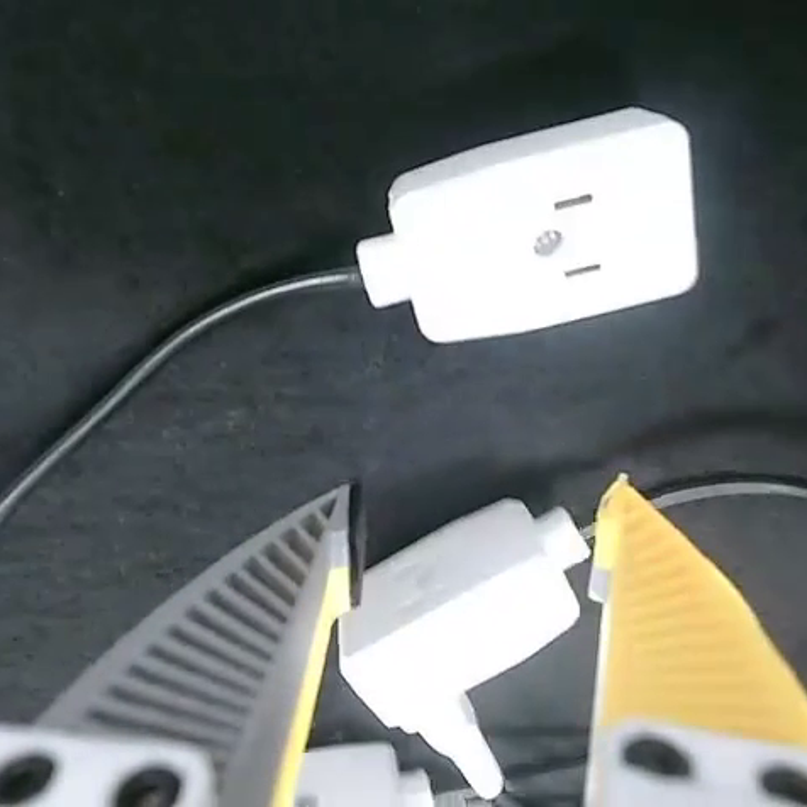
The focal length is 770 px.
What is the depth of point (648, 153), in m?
0.12
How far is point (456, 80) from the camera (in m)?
0.14
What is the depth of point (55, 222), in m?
0.14
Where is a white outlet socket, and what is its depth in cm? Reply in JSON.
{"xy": [546, 231], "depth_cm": 12.8}
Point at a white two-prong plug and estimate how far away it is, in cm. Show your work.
Position in the image: (460, 607)
Edges: (407, 733), (512, 500)
Span in the image = sqrt((512 - 407)**2 + (733 - 500)**2) = 256 px
Physical span ~ 5.9 cm
Depth = focal length * physical span / span in the image = 770 * 5.9 / 256 = 17.7 cm
